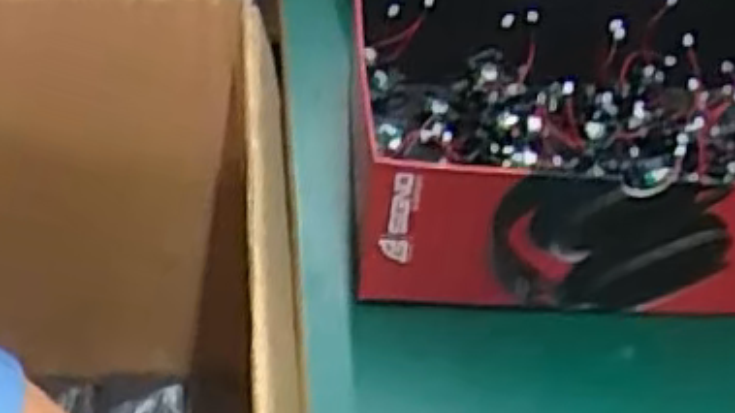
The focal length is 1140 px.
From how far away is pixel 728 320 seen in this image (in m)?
0.57

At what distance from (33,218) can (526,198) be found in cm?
37.0

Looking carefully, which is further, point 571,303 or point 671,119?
point 671,119

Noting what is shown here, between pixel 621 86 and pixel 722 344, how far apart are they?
16.3 cm

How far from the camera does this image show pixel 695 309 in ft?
1.86

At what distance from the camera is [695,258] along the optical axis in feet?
1.77

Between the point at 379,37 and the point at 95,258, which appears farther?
the point at 95,258

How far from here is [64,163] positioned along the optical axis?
0.72 meters

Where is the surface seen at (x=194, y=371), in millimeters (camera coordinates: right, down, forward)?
(-127, 122, 833)

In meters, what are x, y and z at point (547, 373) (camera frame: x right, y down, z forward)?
(0.083, 0.078, 0.546)

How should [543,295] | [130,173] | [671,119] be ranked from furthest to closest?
1. [130,173]
2. [671,119]
3. [543,295]

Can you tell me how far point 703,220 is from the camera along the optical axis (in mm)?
521

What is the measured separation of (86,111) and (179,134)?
0.06 meters

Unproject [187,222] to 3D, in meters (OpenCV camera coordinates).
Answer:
(-0.118, 0.010, 0.734)

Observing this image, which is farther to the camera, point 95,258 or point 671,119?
point 95,258

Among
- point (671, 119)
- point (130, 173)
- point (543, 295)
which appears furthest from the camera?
point (130, 173)

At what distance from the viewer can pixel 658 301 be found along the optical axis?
1.846 ft

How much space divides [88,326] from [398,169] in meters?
0.37

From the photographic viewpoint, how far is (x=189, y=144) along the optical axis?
699 mm

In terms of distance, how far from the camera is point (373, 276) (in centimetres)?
55.5

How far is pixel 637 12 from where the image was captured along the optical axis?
2.123 ft

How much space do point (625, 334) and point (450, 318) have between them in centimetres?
8.3

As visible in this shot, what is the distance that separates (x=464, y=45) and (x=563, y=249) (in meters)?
0.16
